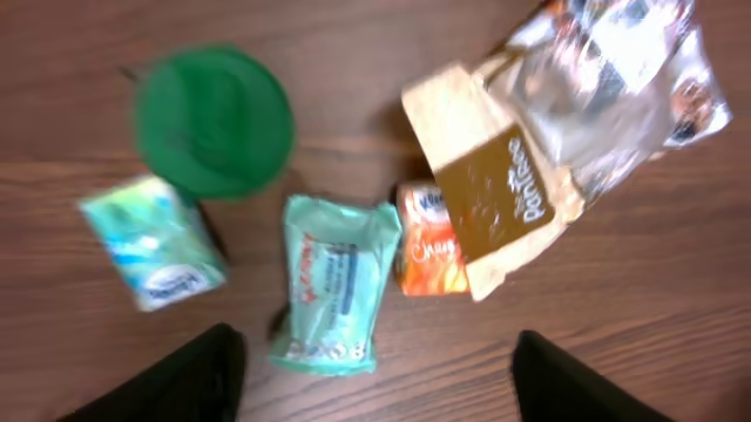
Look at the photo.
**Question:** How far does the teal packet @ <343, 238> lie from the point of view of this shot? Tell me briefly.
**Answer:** It's about 9.3 in away.

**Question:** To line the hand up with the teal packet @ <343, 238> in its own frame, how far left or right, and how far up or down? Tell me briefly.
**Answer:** Shift 0.8 in left and 1.9 in down.

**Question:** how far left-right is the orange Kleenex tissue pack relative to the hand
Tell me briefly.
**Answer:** Something like 1.4 in right.

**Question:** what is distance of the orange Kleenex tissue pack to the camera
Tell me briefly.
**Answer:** I'd say 9.7 in.

